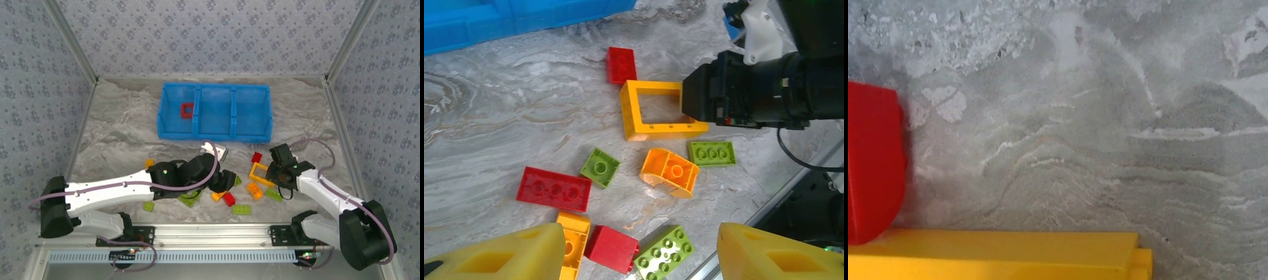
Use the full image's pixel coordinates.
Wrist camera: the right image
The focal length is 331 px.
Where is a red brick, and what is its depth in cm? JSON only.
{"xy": [866, 173], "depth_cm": 9.8}
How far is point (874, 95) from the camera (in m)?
0.101
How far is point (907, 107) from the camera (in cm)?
11.4
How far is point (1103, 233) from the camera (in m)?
0.103
